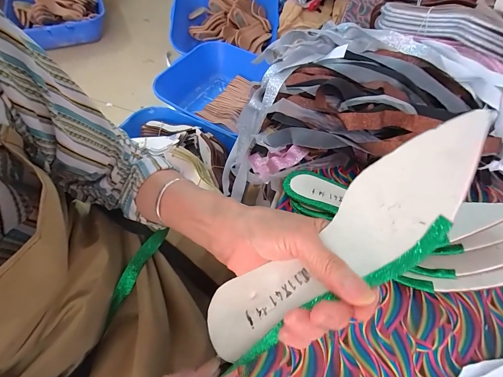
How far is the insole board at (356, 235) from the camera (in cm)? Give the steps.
Opposite edges: (211, 343), (493, 116)
Physical span: about 28.0 cm
Span in the image = sqrt((493 - 211)^2 + (343 - 116)^2) = 362 px
Focal length: about 280 px
Depth = focal length * physical span / span in the image = 280 * 28.0 / 362 = 21.7 cm
